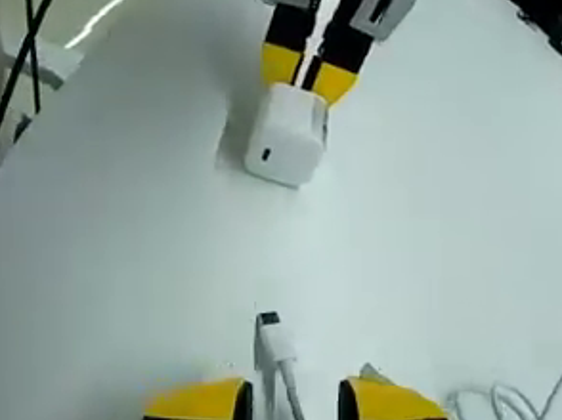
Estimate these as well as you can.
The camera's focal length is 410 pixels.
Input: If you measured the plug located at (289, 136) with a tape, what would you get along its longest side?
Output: 4.9 cm.
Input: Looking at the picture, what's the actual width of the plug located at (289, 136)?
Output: 3.4 cm.
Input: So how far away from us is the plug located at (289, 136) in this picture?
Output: 18.8 cm.
